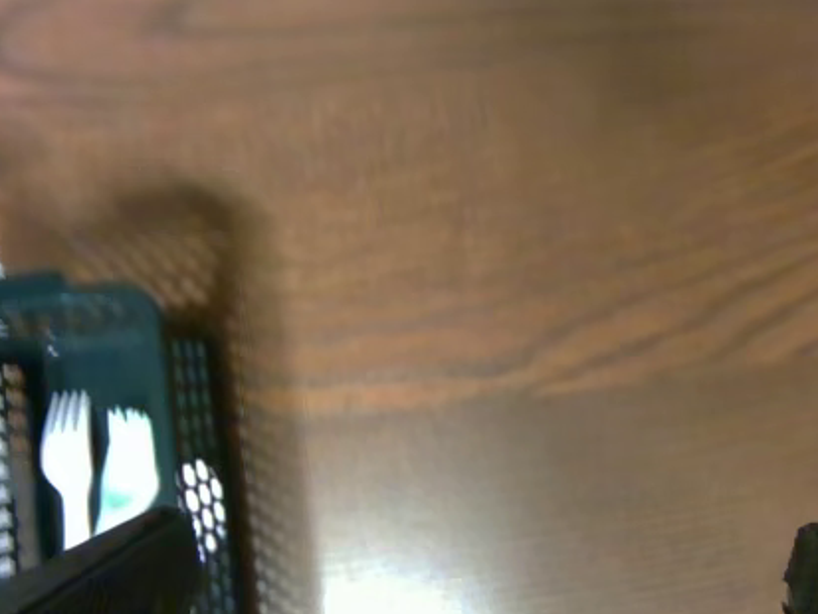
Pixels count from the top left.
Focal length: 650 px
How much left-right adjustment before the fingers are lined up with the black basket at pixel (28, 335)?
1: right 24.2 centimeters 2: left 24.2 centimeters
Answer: 2
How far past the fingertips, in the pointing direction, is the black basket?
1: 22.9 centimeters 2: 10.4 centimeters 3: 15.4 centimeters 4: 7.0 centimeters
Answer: 1
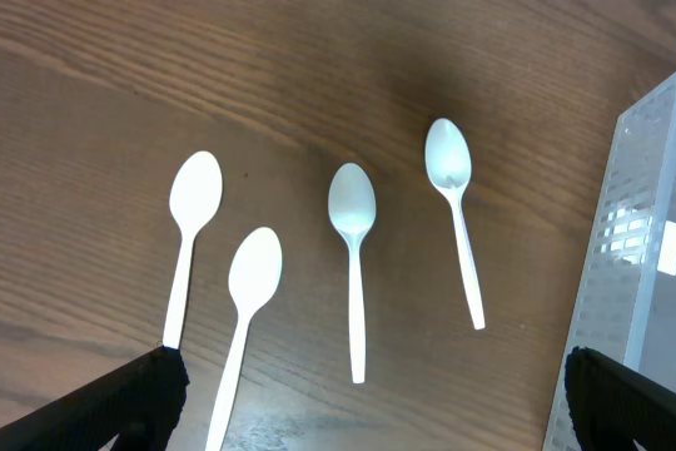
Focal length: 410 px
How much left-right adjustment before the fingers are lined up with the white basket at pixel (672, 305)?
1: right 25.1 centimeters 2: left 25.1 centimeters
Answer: 1
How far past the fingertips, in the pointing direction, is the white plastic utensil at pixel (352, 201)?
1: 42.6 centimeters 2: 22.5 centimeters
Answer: 2
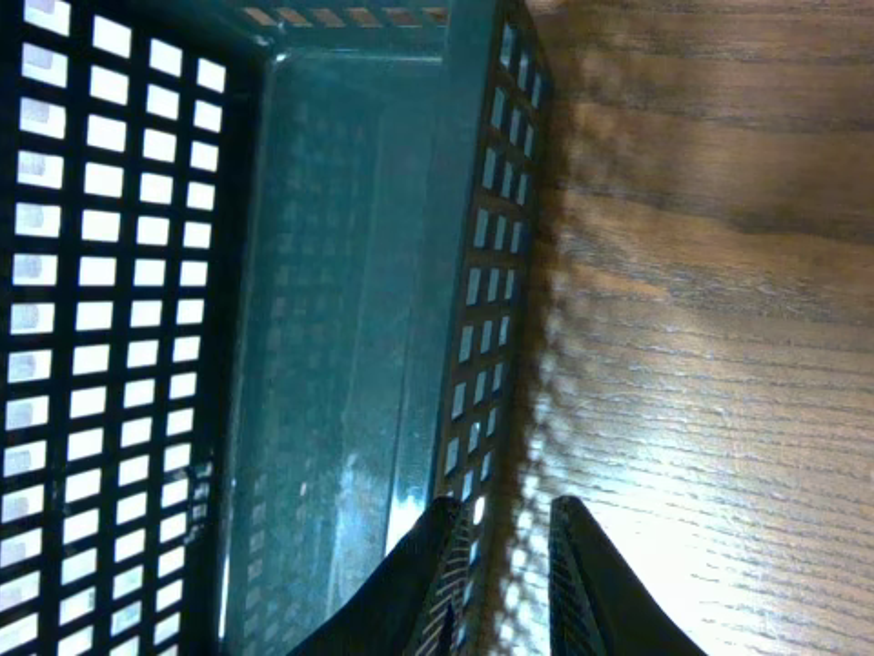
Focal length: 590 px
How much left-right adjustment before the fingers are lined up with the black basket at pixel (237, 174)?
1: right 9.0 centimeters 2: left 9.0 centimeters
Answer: 2
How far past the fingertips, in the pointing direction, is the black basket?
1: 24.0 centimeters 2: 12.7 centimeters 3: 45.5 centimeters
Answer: 2
